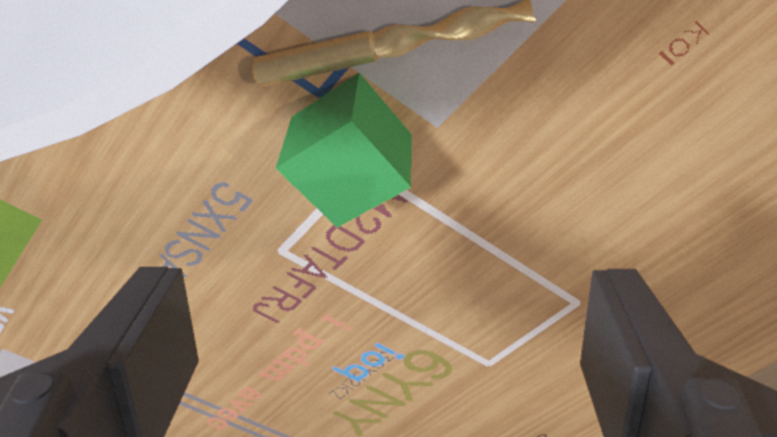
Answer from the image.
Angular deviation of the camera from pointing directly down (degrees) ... 41
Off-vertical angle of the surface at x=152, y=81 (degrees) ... 90
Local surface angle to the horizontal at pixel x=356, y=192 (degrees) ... 0
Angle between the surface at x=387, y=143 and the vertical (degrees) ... 0
